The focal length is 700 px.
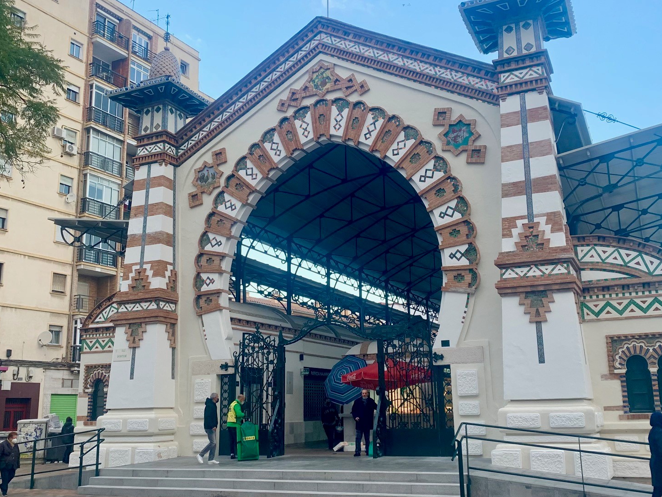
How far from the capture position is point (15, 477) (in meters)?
18.8

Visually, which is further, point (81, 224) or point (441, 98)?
point (81, 224)

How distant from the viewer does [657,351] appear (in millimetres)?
14746

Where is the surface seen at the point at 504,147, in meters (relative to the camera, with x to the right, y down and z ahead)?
(3.89, -2.26, 15.69)

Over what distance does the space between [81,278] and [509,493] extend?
30.0m

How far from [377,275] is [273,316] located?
1171 cm

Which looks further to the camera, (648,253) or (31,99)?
(648,253)

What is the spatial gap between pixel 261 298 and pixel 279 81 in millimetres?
20170

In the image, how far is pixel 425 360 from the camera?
16.7m

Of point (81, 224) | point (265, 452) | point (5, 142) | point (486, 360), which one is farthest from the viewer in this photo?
point (81, 224)

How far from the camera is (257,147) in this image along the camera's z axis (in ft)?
62.9

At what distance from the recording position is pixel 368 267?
3066 centimetres

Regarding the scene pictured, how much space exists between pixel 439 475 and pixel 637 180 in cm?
982

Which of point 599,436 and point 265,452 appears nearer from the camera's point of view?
point 599,436

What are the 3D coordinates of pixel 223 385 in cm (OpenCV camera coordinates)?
(-280, 355, 1838)

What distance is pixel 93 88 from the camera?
38.9m

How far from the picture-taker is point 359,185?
22.4m

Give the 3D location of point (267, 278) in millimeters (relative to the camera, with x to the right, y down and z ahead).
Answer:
(-2319, 1106, 25693)

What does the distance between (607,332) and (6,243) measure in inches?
1100

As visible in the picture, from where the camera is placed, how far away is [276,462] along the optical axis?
1668cm

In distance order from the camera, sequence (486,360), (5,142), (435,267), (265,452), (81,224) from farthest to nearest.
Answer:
(435,267) → (81,224) → (265,452) → (486,360) → (5,142)

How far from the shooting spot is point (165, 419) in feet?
59.5

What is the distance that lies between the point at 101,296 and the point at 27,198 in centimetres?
659
